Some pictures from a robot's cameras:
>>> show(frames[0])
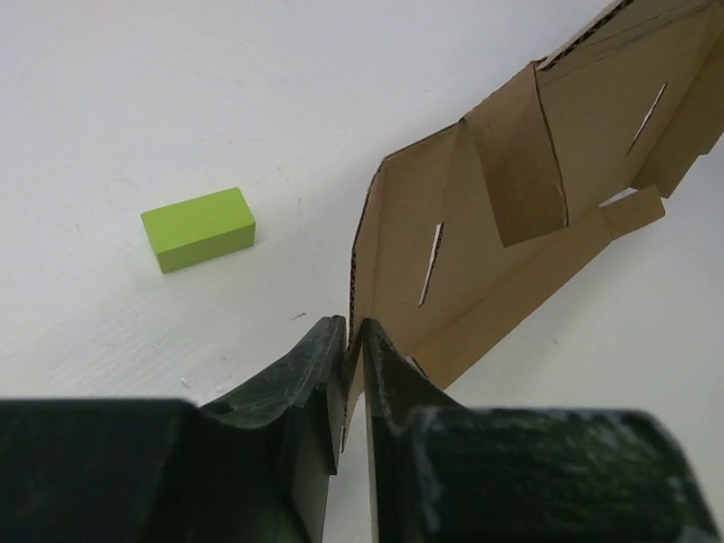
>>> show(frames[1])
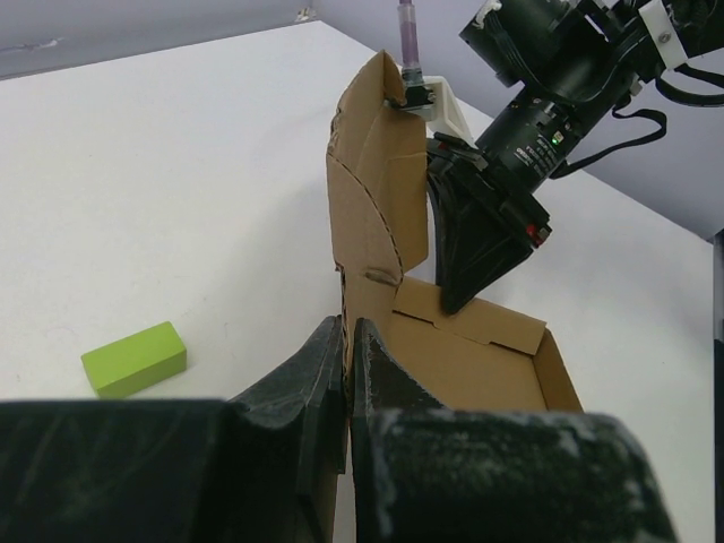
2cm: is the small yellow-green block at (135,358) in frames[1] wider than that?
yes

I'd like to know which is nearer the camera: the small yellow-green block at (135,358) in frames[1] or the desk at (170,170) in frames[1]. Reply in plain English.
Going with the small yellow-green block.

